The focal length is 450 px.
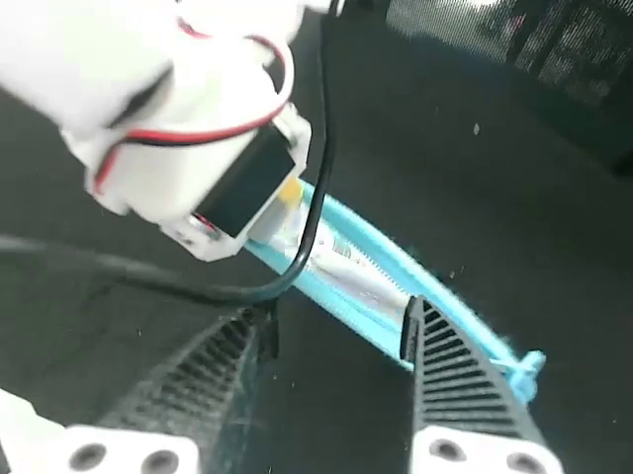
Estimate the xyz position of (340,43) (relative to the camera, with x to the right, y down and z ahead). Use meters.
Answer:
(0.033, -0.209, 0.498)

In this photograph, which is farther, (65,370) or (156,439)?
(65,370)

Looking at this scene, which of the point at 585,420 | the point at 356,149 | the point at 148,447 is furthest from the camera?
the point at 356,149

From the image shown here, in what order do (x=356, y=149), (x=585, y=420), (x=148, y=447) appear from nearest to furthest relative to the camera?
(x=148, y=447)
(x=585, y=420)
(x=356, y=149)

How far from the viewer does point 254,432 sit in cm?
29.9

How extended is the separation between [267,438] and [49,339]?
0.571ft

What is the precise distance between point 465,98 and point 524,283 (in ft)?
0.671

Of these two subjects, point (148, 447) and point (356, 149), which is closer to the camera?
point (148, 447)

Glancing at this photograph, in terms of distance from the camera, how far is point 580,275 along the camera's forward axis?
14.14 inches

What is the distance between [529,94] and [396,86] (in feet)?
0.447

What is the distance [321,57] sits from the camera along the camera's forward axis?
1.598 ft

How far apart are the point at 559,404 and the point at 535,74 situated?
33.6cm

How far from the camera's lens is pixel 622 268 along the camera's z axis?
36.3 centimetres

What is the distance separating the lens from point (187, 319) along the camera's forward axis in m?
0.336

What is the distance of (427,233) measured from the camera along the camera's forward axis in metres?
0.377

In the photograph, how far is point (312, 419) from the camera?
0.996 feet

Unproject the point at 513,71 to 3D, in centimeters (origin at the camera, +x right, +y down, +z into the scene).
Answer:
(21.5, -17.2, 47.9)

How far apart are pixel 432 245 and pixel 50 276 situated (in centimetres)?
30.6

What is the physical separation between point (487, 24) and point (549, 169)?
18.0cm

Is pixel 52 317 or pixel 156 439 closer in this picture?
pixel 156 439

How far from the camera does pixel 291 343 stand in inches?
12.94

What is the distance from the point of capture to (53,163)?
408mm

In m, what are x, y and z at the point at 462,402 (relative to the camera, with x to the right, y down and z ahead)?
(0.029, 0.032, 0.086)
